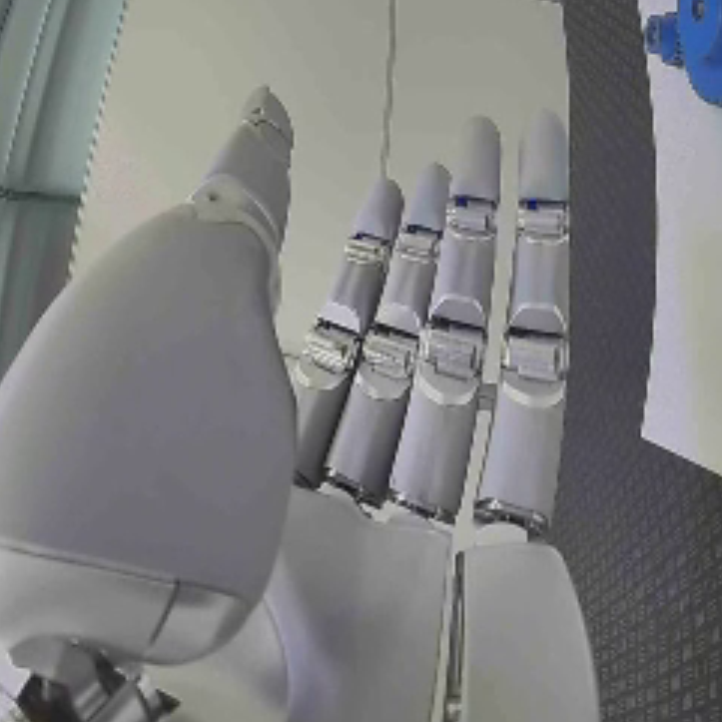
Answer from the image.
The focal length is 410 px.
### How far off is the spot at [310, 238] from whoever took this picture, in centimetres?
88.3 cm.

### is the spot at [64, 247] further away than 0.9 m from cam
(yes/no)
Yes.

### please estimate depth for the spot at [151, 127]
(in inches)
34.6 in.

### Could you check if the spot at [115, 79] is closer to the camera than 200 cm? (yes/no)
Yes.

